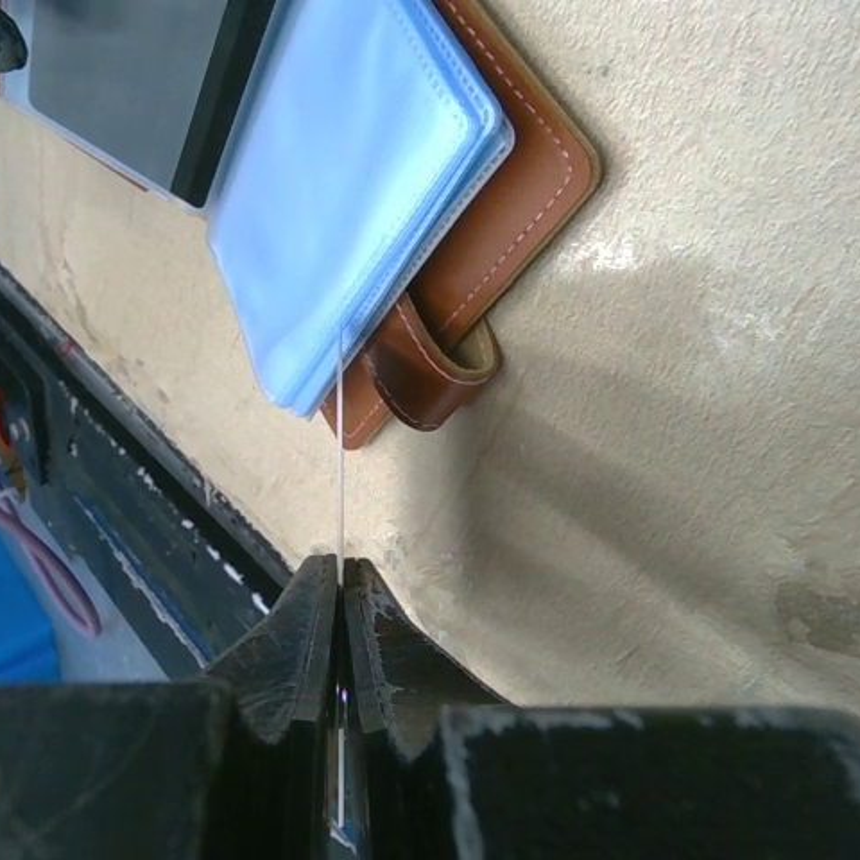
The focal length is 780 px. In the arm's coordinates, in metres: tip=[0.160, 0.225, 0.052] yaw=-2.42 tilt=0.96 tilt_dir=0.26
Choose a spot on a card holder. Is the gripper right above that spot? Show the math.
Card holder: at (420, 371)
Where the gripper would land: (505, 503)
Error right in the image ≈ -0.013 m
Error up in the image ≈ 0.032 m
Image right, in the arm's axes = (cos(yaw), sin(yaw)) = (cos(-2.42), sin(-2.42)) = (-0.751, -0.661)
Image up, in the arm's axes = (-sin(yaw), cos(yaw)) = (0.661, -0.751)
Move = error right × image right + error up × image up = -0.013 × (-0.751, -0.661) + 0.032 × (0.661, -0.751) = (0.031, -0.015) m
Target = tip + move = (0.160, 0.225) + (0.031, -0.015) = (0.191, 0.210) m
Length of the move = √(0.031² + (-0.015)²) = 0.034 m
Lined up (within 0.02 m)? 0.034 ≥ 0.02, so no
